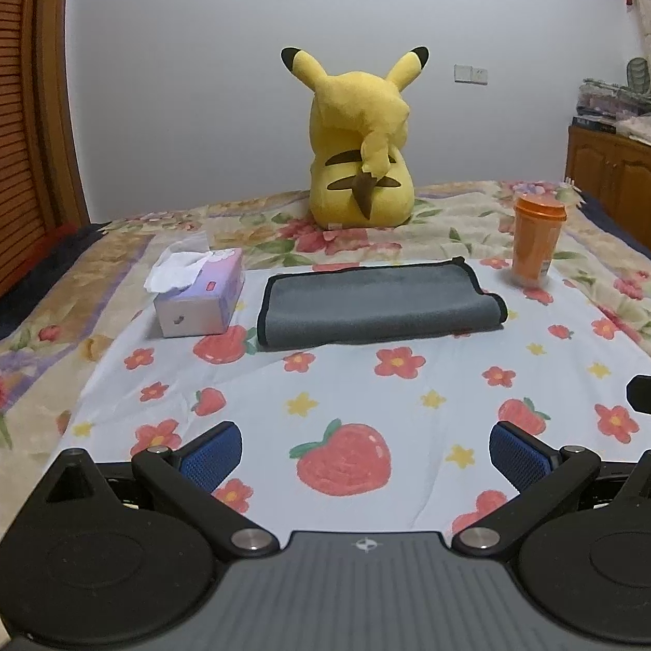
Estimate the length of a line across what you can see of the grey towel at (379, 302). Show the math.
Physical span ≈ 30.2 cm
Opposite edges: (259, 314), (484, 293)
Span in pixels = √((484 − 259)² + (314 − 293)²) = 226 px
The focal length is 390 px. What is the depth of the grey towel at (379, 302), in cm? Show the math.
Depth = focal length × physical span / span in pixels = 390 × 30.2 / 226 = 52.1 cm
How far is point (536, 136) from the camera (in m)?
1.72
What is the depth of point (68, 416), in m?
0.35
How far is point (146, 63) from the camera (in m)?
1.24
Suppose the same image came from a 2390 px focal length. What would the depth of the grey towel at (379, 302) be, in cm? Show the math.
Depth = focal length × physical span / span in pixels = 2390 × 30.2 / 226 = 319.4 cm
